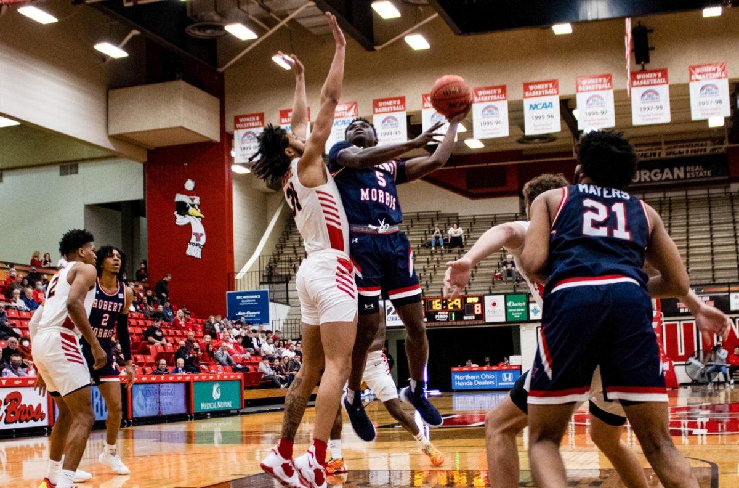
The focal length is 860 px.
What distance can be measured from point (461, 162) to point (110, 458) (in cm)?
2492

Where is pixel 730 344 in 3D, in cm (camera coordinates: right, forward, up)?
(998, 2391, -279)

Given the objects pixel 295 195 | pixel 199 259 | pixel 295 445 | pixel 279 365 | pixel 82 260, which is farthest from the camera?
pixel 199 259

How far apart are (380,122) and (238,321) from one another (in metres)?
7.09

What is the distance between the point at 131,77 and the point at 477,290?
12.2 meters

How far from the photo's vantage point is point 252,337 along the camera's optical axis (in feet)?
73.8

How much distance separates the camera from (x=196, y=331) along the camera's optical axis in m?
22.4

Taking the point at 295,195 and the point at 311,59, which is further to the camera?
the point at 311,59

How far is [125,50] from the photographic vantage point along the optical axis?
24.0 metres

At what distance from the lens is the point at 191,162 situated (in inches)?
1004

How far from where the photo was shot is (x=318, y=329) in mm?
4918

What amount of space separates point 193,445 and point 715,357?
1741 cm

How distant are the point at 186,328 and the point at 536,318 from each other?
9733mm

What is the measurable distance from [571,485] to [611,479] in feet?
1.09

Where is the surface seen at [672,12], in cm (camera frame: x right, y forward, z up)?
(597, 1700, 455)

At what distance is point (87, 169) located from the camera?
27.0 m

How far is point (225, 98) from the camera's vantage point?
25.2 metres

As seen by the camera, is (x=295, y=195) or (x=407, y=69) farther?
(x=407, y=69)

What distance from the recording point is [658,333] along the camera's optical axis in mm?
20781

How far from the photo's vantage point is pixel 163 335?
19.5 m

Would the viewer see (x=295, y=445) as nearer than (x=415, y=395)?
No

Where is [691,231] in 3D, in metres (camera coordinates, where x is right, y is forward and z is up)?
(10.38, 27.81, 0.39)

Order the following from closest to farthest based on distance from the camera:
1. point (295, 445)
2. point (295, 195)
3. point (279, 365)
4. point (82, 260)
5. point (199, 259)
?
1. point (295, 195)
2. point (82, 260)
3. point (295, 445)
4. point (279, 365)
5. point (199, 259)
